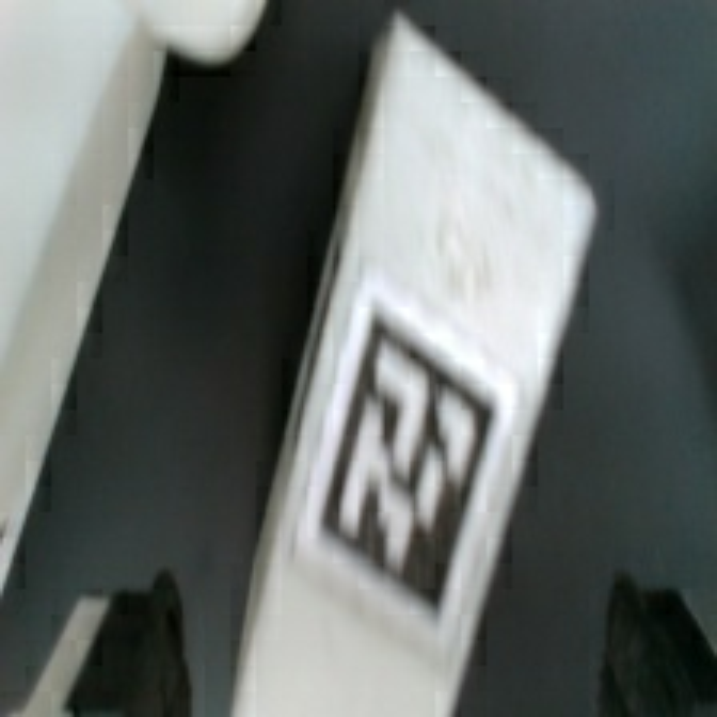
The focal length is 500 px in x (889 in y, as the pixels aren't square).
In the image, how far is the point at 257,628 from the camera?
7.8cm

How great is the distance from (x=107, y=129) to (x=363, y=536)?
5.2cm

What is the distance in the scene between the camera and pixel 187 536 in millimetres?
106

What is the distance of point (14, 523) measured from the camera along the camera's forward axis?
96 mm

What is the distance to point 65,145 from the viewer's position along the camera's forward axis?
72mm

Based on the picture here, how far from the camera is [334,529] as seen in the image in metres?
0.077

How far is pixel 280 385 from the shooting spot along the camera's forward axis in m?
0.103

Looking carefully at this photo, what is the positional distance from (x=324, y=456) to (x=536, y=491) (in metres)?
0.056

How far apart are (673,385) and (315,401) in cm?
8.1

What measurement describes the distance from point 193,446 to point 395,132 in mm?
58

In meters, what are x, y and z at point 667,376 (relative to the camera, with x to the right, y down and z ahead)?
(0.065, 0.003, 0.109)

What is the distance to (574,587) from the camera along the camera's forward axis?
114mm

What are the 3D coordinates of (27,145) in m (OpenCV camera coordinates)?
(-0.047, -0.016, 0.071)

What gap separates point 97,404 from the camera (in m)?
0.101

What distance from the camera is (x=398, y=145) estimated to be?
0.072 meters

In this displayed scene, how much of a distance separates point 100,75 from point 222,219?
0.094ft

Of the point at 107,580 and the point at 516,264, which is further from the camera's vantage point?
the point at 107,580

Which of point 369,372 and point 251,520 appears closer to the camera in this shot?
point 369,372

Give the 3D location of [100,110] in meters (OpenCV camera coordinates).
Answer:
(-0.038, -0.020, 0.073)

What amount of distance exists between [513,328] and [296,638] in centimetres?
4.3

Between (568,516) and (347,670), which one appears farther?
(568,516)
